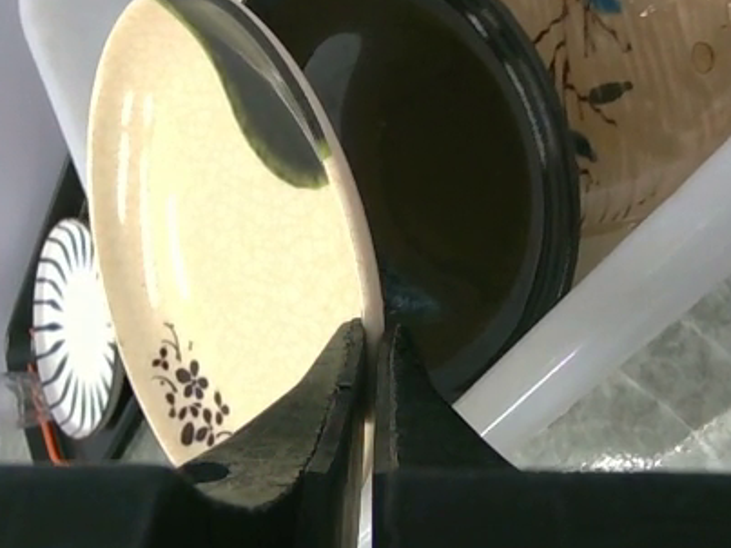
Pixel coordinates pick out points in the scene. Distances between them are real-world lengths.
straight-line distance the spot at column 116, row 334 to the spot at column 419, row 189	12.1 centimetres
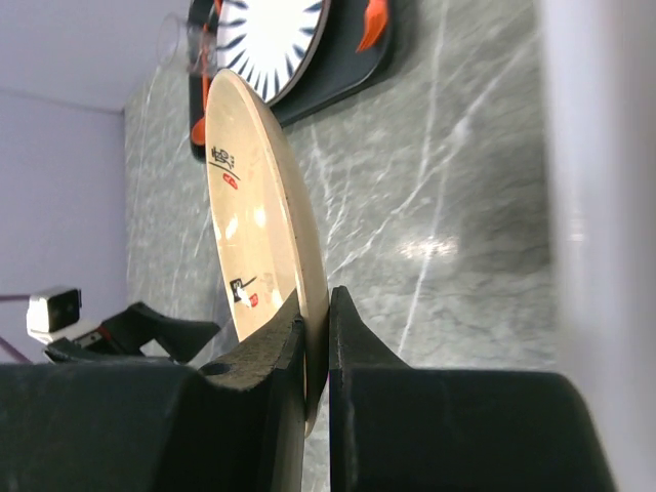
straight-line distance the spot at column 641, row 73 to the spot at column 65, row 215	89.8 centimetres
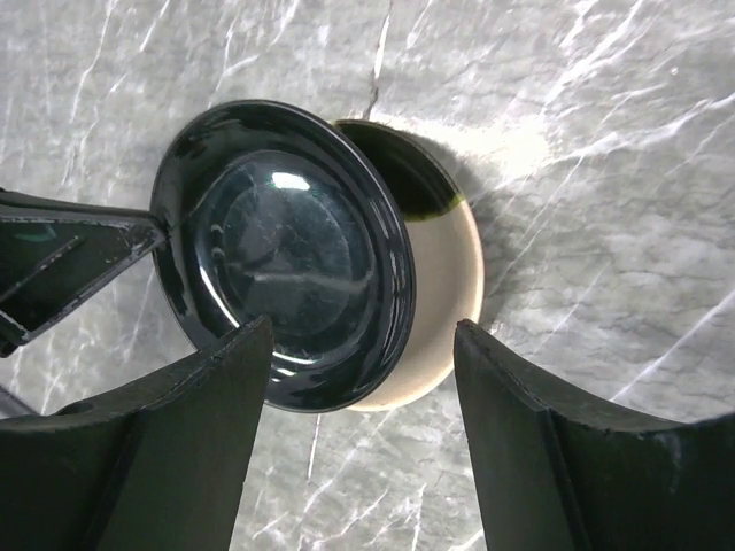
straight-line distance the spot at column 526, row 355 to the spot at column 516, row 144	10.2 centimetres
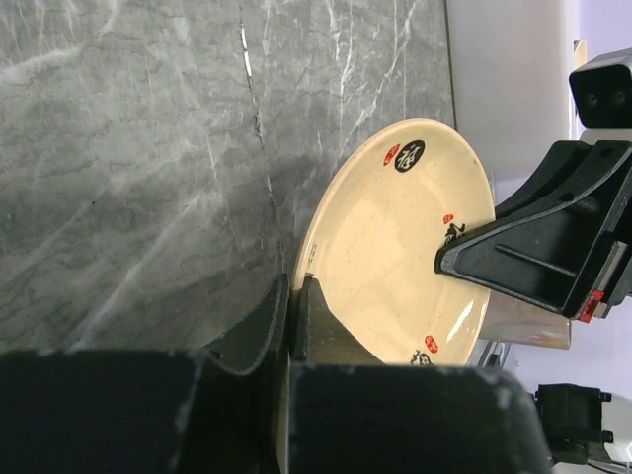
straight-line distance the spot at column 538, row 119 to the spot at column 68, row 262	46.1 centimetres
